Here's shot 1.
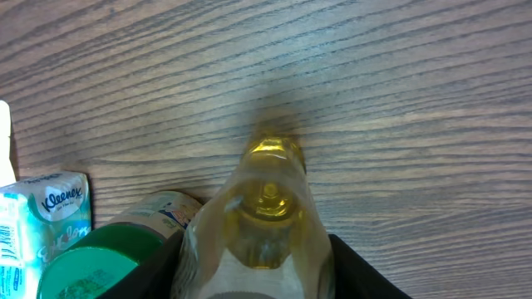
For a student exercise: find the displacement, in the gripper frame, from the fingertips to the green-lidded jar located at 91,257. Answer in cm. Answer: 7.8 cm to the left, 2.4 cm down, 1.7 cm forward
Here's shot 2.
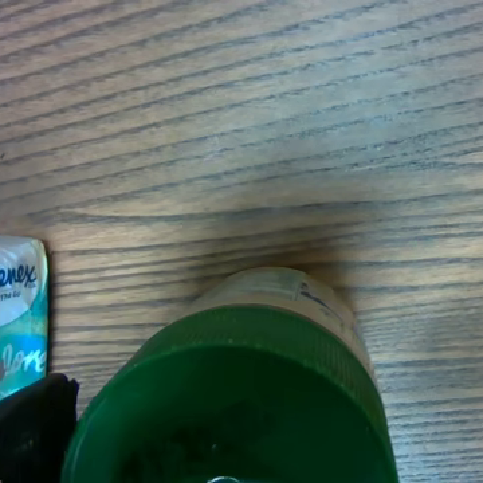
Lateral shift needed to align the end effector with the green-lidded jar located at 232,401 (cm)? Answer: 1.2 cm to the left
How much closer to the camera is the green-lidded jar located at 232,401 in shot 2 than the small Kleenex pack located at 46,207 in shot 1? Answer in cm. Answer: 9.7 cm
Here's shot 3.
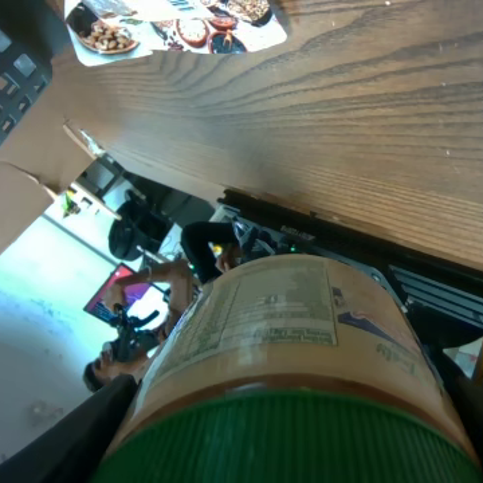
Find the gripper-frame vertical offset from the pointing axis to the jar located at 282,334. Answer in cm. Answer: 2.5 cm up
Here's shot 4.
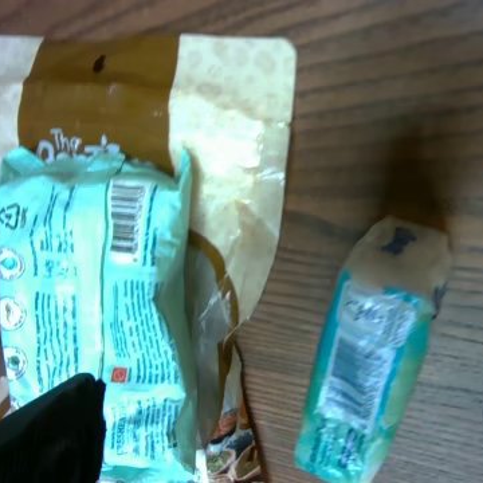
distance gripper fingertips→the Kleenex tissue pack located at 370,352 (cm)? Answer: 2.3 cm
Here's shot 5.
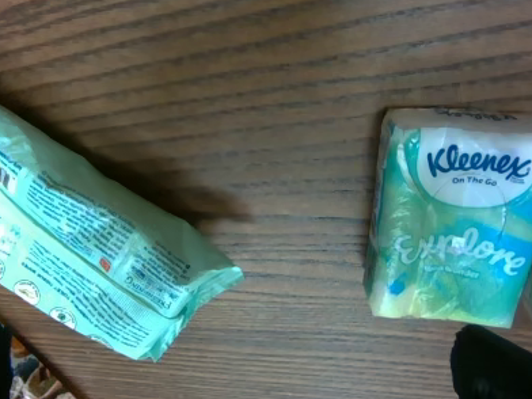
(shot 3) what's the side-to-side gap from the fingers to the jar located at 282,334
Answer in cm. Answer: 0.4 cm to the left
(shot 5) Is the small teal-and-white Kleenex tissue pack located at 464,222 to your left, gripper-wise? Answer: no
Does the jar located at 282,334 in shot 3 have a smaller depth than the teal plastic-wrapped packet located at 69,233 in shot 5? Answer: yes
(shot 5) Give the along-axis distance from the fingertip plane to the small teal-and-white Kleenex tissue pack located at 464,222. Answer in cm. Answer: 5.2 cm
